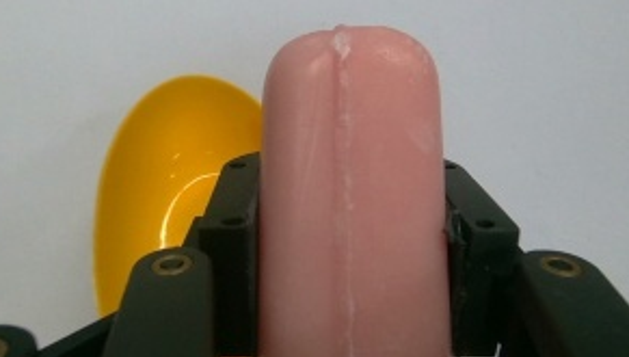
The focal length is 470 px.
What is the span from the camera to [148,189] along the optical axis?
0.167 metres

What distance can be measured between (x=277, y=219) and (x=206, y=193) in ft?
0.338

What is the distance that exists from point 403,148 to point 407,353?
3.5 cm

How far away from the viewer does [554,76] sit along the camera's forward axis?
10.09 inches

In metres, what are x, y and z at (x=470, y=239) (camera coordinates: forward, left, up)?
(0.078, -0.026, -0.010)

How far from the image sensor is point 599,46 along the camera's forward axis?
26.8 centimetres

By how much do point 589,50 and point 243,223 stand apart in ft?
0.855

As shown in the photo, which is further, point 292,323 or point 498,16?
point 498,16

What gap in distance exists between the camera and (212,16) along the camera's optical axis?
0.831 ft

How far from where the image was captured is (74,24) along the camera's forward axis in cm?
24.2

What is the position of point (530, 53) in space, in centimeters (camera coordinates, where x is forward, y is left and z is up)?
(26.2, -11.9, 6.9)

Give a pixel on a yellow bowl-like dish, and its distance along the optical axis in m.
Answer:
[158,180], 0.171 m

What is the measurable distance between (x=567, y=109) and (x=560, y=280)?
207 mm

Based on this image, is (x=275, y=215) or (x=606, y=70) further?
(x=606, y=70)

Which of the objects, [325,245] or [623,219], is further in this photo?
[623,219]

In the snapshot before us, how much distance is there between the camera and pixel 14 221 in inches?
7.71

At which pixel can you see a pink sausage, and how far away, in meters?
[349, 245], 0.078 meters

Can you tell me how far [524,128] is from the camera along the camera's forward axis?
0.788ft

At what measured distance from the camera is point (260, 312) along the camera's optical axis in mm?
84
